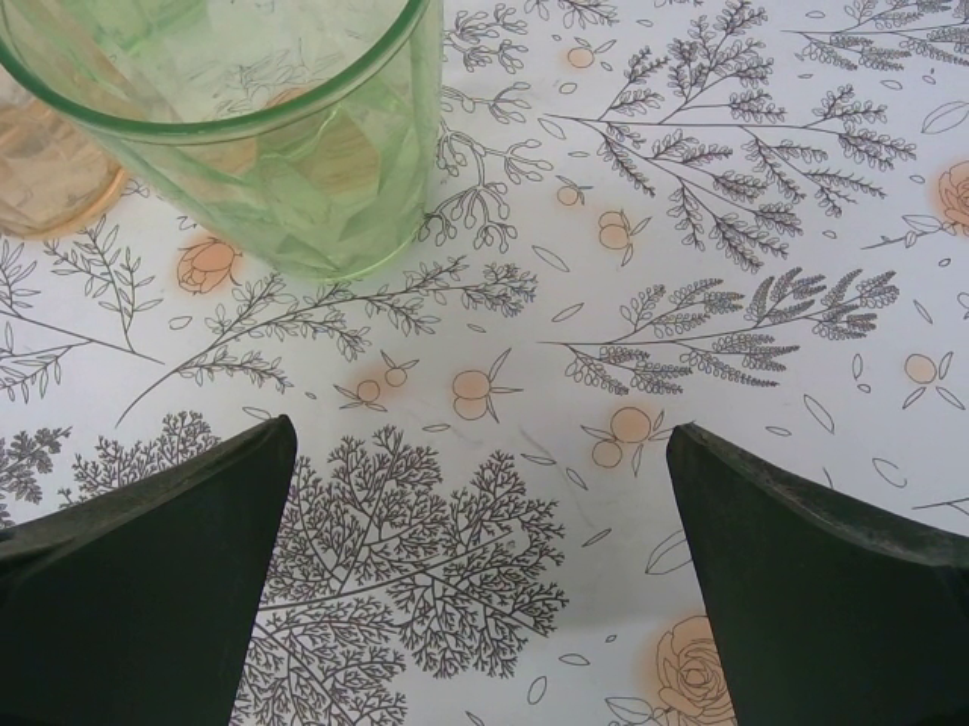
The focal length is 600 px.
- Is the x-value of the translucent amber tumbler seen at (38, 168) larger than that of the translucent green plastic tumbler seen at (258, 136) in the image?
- no
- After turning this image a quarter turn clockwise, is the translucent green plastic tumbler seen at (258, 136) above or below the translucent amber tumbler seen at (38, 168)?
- below
